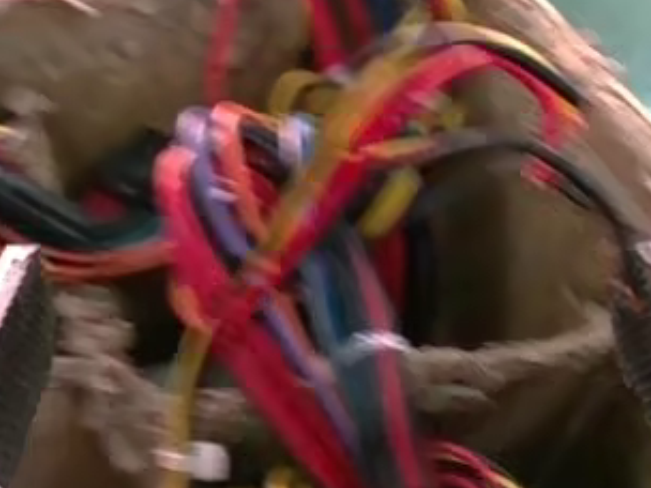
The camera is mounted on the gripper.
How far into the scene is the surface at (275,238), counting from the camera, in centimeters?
The camera is separated from the surface at (275,238) by 15.7 cm.

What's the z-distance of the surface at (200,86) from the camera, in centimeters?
The surface at (200,86) is at a depth of 21.7 cm.

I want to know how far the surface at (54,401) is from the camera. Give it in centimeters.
In this image, the depth of the surface at (54,401) is roughly 16.3 cm.

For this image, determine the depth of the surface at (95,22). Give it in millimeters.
The range from the camera to the surface at (95,22) is 206 mm.

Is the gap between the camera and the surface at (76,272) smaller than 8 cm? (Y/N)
N

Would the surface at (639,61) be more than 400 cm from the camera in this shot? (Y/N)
N

